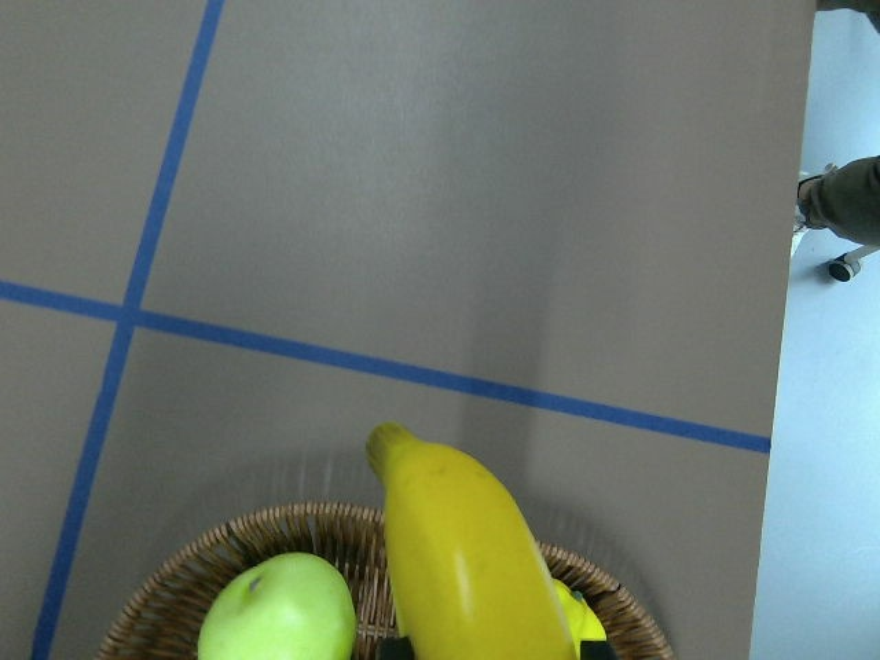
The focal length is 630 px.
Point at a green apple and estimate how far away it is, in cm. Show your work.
Position in the image: (275, 611)
Endpoints: (212, 606), (354, 606)
Apparent size = 354 - 212 = 142 px
Actual size ≈ 7.1 cm
Depth = focal length × actual size / apparent size = 630 × 7.1 / 142 = 31.5 cm
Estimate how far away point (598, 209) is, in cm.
41.4
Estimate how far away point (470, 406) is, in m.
0.39
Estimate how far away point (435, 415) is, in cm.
38.5
